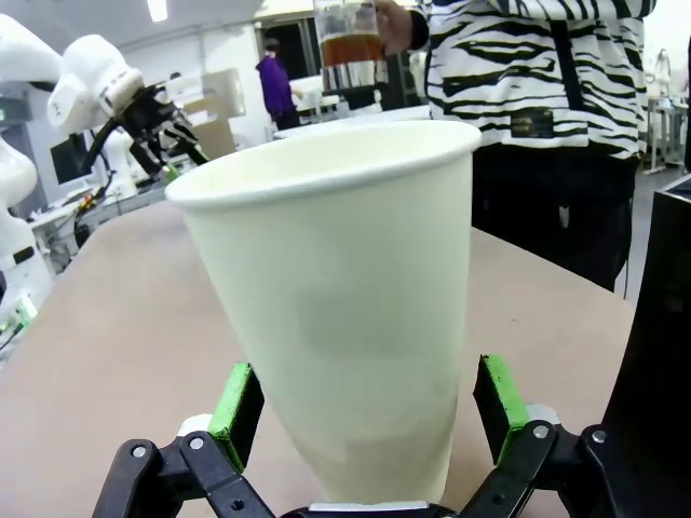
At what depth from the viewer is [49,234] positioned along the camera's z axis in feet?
6.213

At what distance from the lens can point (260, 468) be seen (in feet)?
0.646

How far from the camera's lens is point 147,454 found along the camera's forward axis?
84 millimetres

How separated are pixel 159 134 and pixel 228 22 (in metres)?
6.221

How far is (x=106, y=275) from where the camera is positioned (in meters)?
0.534

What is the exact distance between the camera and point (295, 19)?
548.0 centimetres

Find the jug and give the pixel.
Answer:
[351,42]

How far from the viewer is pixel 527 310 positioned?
0.285 meters

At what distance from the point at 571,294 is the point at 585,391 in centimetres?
11.5

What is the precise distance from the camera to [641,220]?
234.0 cm

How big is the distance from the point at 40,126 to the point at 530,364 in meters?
6.786

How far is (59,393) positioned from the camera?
282 mm

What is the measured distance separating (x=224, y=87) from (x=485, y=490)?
6.642 m

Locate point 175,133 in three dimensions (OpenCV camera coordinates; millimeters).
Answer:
(-291, -230, 603)

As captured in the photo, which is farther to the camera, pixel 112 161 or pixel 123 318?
pixel 112 161

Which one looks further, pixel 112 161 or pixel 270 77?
pixel 270 77

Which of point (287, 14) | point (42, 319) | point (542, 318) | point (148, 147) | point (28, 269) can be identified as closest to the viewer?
point (542, 318)

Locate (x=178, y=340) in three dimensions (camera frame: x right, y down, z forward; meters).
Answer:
(-0.154, 0.067, 0.336)
